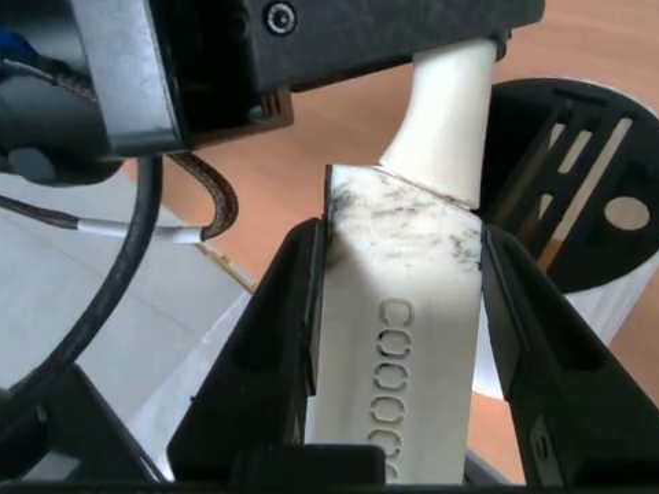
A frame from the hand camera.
the depth at point (445, 432)? Tell me briefly.
Answer:
Close to 119 mm.
Depth to point (530, 323), please. Tell me briefly.
Answer:
87 mm from the camera.
Tell me: point (25, 106) or point (559, 368), which is nearer the camera? Tell me briefly.
Answer:
Point (559, 368), it seems.
Please report the distance between the lens and point (339, 301). Tell me briefly.
Answer:
The camera is 122 mm from point (339, 301).
I'd like the distance from the camera to point (407, 238). Tell me briefly.
Answer:
Maybe 120 mm.
Now find how far point (339, 301) is from point (407, 238). Tell me briefly.
Answer:
About 25 mm apart.
How far is point (386, 132) from me, looking through this camera? Tell me briefly.
Answer:
It's 566 mm away.
distance from point (445, 432) to point (386, 132)? Tell me briefly.
Answer:
Best guess: 490 mm.
